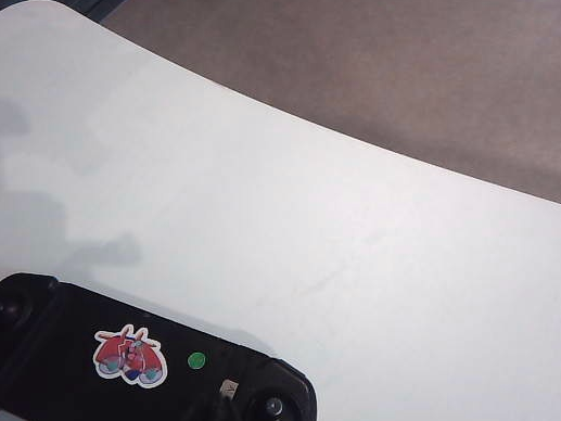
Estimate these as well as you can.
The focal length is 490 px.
What's the depth to the spot at x=375, y=352? Roughly is fine. approx. 31 centimeters
What's the depth to the spot at x=109, y=243? Roughly is fine. approx. 35 centimeters
What's the depth to the spot at x=42, y=226? Roughly is fine. approx. 36 centimeters
What's the depth to the spot at x=535, y=166? Roughly is fine. approx. 112 centimeters
What's the depth to the spot at x=331, y=101? Roughly is fine. approx. 124 centimeters
What's the depth to the spot at x=378, y=357? Roughly is fine. approx. 30 centimeters
the depth at the spot at x=36, y=211? Roughly is fine. approx. 37 centimeters
Not the pixel distance, the real one: how far is the spot at x=331, y=101 from the spot at x=109, y=243? Roughly is fine. approx. 97 centimeters
